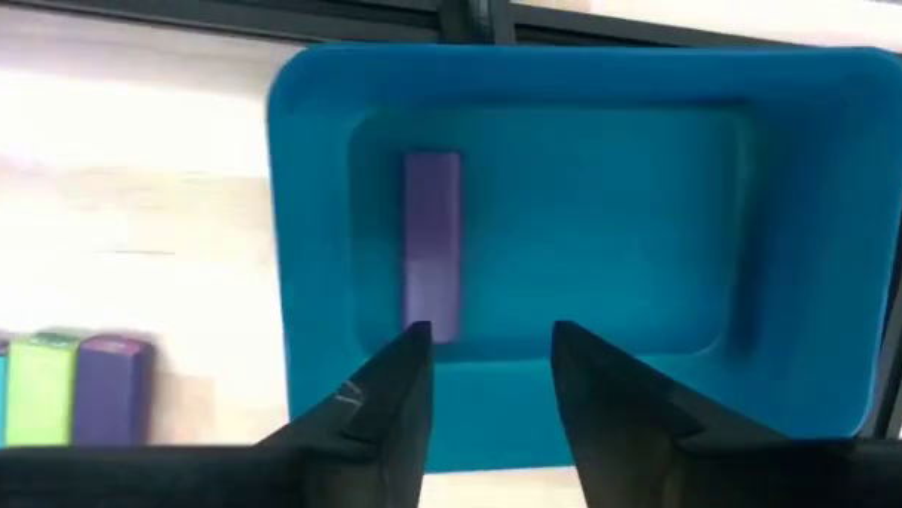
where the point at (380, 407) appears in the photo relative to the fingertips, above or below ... below
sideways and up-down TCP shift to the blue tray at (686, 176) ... 8.7cm right, 1.8cm up
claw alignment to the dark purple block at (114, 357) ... 14.8cm left, 4.7cm down
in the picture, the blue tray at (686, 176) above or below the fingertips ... above
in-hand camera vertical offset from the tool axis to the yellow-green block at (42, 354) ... 4.5cm down
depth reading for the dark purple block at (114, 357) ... 19.2cm
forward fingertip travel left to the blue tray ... 11.0cm
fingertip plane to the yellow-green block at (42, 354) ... 6.9cm
